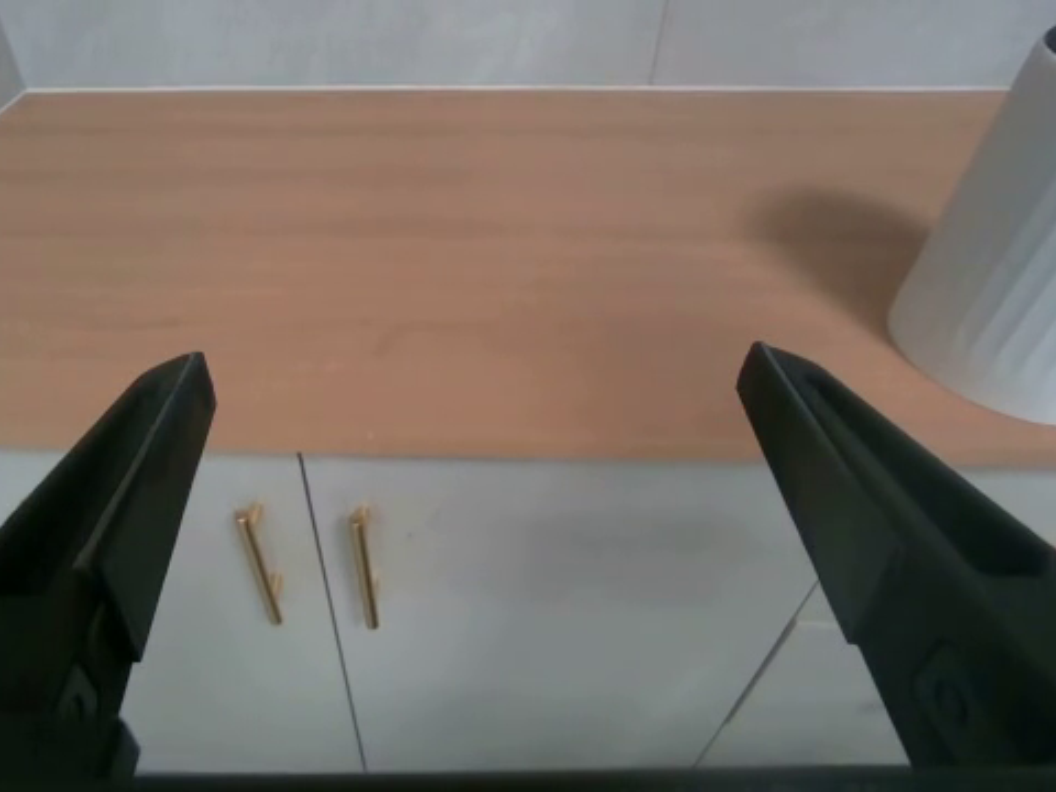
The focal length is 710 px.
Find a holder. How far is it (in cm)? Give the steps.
Pixel: (1024, 243)
Edges: (1010, 89), (1010, 414)
Apparent size = 414 − 89 = 325 px
Physical size ≈ 19.6 cm
Distance from the camera = focal length × physical size ÷ apparent size = 710 × 19.6 ÷ 325 = 42.8 cm
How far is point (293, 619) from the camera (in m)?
0.658
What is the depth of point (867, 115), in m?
0.821
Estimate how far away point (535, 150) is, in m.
0.752
